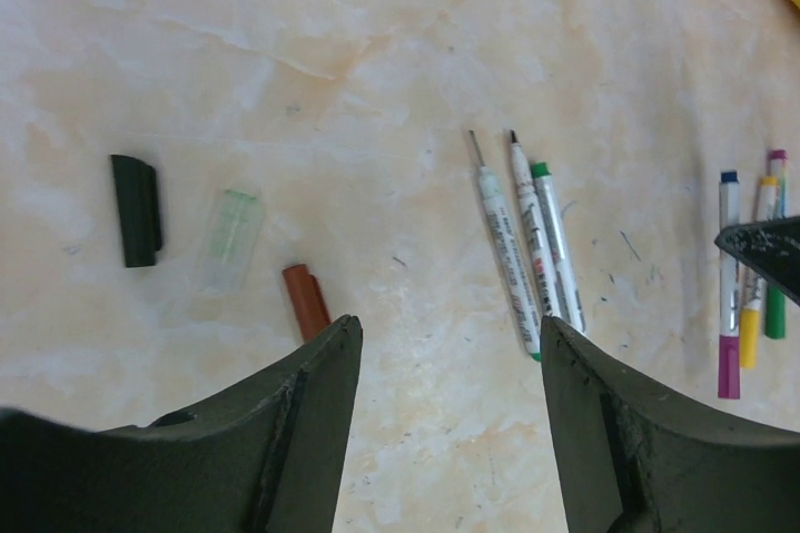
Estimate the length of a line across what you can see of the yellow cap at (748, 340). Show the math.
Actual size ≈ 4.1 cm
Edge pixels: (747, 368), (751, 310)
Apparent size = √((751 − 747)² + (368 − 310)²) = 58 px
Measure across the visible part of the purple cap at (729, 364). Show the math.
Actual size ≈ 4.1 cm
Edge pixels: (729, 336), (729, 398)
Apparent size = 398 − 336 = 62 px
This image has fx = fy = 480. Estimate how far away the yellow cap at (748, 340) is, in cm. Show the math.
Distance from the camera = focal length × actual size ÷ apparent size = 480 × 4.1 ÷ 58 = 33.9 cm
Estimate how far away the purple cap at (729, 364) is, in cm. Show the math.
Distance from the camera = focal length × actual size ÷ apparent size = 480 × 4.1 ÷ 62 = 31.7 cm
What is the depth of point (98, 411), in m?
0.180
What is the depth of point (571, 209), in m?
0.279
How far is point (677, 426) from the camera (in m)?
0.069
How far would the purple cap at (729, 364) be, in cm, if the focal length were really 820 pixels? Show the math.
Distance from the camera = focal length × actual size ÷ apparent size = 820 × 4.1 ÷ 62 = 54.2 cm
